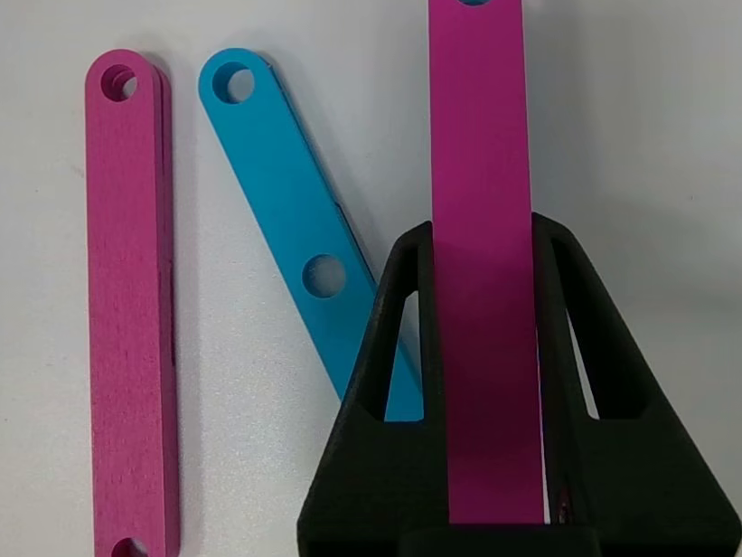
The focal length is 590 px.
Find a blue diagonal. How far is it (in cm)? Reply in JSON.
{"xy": [286, 204], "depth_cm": 13.6}
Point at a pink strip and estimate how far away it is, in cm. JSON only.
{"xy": [481, 159], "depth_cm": 11.9}
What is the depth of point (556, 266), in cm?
11.1
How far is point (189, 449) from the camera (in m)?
0.141
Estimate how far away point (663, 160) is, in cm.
13.4
